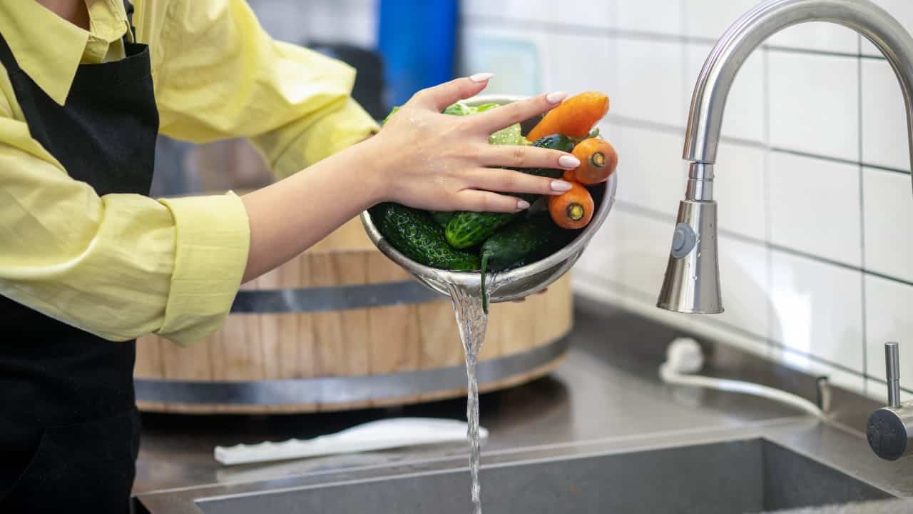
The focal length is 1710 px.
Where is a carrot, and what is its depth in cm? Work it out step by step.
Position in the image: (573, 116)
Edges: (526, 137), (608, 100)
Span in pixels = √((608 - 526)² + (137 - 100)²) = 90 px
True span ≈ 8.4 cm
Depth = focal length × true span / span in pixels = 1710 × 8.4 / 90 = 159.6 cm
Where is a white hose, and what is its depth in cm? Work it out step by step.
Position in the image: (694, 361)
Edges: (667, 358), (824, 414)
Span in pixels = √((824 - 667)² + (414 - 358)²) = 167 px
True span ≈ 21.0 cm
Depth = focal length × true span / span in pixels = 1710 × 21.0 / 167 = 215.0 cm
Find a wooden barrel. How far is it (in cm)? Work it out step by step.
Position in the image: (347, 339)
Edges: (139, 361), (570, 321)
Span in pixels = √((570 - 139)² + (361 - 321)²) = 433 px
True span ≈ 50.1 cm
Depth = focal length × true span / span in pixels = 1710 × 50.1 / 433 = 197.9 cm
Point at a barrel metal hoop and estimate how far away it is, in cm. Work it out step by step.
Position in the image: (342, 385)
Edges: (138, 400), (565, 348)
Span in pixels = √((565 - 138)² + (400 - 348)²) = 430 px
True span ≈ 50.1 cm
Depth = focal length × true span / span in pixels = 1710 × 50.1 / 430 = 199.2 cm
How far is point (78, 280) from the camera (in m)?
1.497
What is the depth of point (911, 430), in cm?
162.3
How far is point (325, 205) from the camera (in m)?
1.560
